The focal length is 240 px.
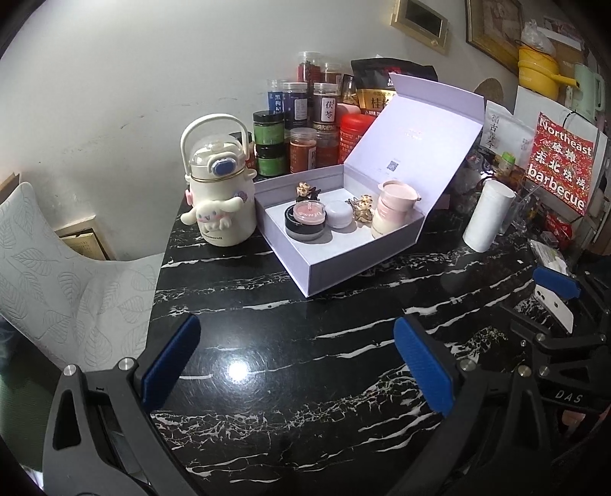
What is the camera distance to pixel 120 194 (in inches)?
23.64

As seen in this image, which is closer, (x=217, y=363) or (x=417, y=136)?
(x=217, y=363)

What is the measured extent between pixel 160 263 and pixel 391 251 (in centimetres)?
73.1

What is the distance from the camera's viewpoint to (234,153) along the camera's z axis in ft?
0.944

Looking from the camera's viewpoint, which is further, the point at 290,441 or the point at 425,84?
the point at 425,84

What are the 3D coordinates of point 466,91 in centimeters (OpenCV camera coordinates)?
(28.9, -26.2, 25.9)

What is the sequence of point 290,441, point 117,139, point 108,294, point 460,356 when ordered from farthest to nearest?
point 108,294
point 117,139
point 460,356
point 290,441

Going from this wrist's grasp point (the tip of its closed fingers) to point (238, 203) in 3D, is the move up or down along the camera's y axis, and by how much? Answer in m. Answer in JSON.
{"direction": "up", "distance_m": 0.085}

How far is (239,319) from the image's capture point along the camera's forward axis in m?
0.271

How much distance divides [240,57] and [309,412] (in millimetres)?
733

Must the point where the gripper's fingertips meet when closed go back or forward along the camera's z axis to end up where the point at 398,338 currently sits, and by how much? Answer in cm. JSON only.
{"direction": "back", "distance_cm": 2.7}

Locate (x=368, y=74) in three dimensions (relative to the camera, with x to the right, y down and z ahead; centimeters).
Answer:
(17.6, -42.7, 45.8)

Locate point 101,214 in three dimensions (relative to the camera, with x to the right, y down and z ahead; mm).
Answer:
(-706, -108, 617)

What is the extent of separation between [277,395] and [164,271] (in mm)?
251

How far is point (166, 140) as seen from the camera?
0.551 metres

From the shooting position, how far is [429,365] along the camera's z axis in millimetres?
71

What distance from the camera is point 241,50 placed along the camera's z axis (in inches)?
17.64

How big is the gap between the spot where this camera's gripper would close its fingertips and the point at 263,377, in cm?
14.0

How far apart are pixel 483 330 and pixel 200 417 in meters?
0.372

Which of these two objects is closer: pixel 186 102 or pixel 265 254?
pixel 265 254

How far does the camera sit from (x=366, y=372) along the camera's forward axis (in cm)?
21.9

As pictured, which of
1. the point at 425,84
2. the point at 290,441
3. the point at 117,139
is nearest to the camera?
the point at 290,441

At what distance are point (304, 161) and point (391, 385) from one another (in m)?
0.467

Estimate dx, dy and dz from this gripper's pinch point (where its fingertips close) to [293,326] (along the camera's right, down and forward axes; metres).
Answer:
(-0.006, 0.062, 0.134)

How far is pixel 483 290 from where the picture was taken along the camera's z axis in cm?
29.2

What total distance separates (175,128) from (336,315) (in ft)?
2.064

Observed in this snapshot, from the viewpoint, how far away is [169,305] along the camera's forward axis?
0.915ft
